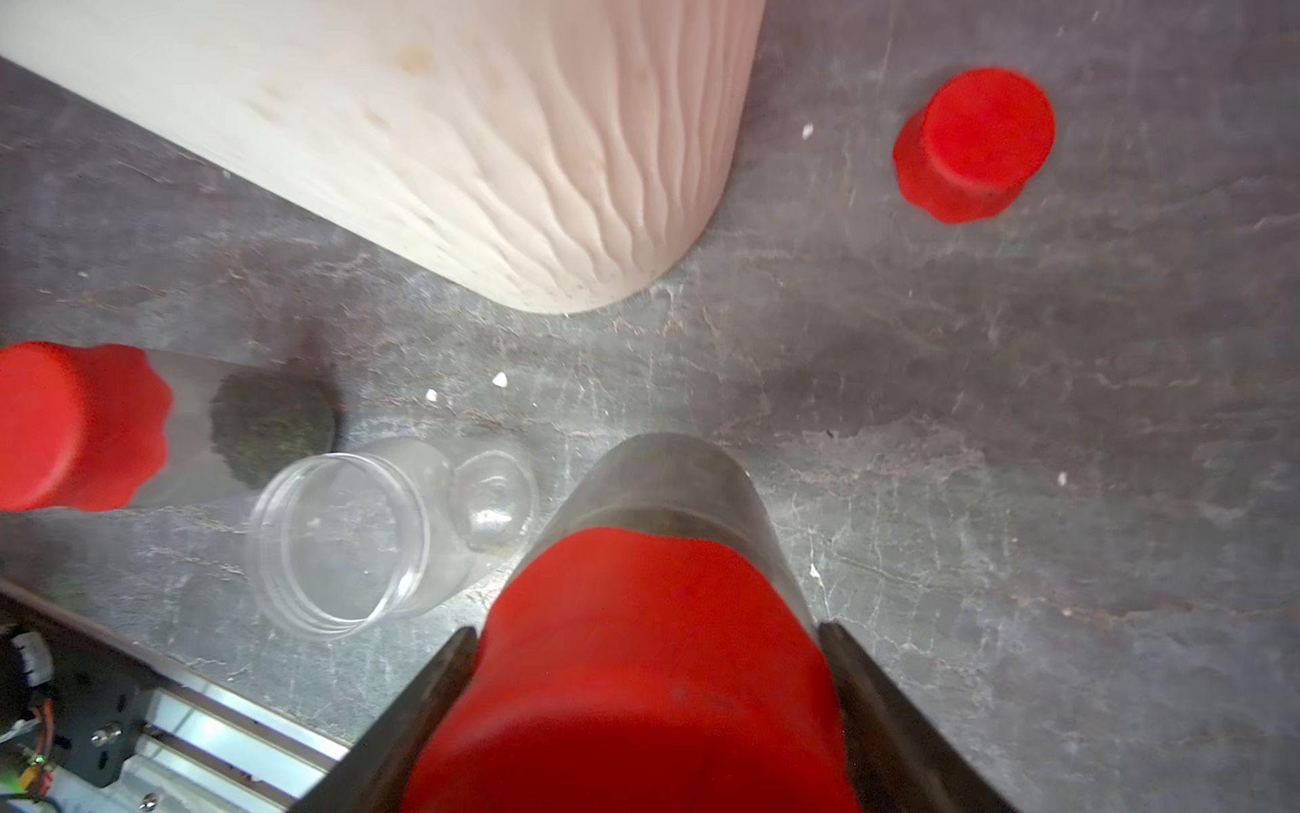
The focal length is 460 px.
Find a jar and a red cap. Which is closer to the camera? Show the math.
Jar: pixel (124, 425), depth: about 19.0 cm
Red cap: pixel (972, 145), depth: about 23.8 cm
Depths: 19.0 < 23.8
Closer to the camera: jar
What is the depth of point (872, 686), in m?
0.079
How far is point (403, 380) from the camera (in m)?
0.305
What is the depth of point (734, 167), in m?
0.285
